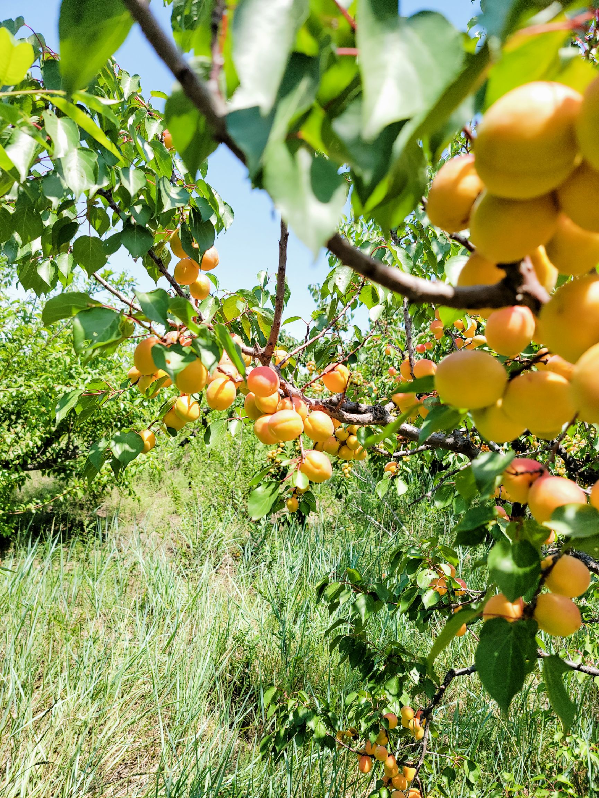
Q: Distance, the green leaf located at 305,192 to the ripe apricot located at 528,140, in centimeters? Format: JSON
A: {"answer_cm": 8.5}
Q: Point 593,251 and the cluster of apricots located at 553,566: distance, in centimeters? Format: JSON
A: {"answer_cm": 18.7}
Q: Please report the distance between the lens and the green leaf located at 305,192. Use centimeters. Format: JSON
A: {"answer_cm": 19.4}
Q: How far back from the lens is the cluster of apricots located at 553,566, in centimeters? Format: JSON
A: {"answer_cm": 31.8}
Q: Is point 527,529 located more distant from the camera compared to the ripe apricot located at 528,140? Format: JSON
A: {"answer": true}
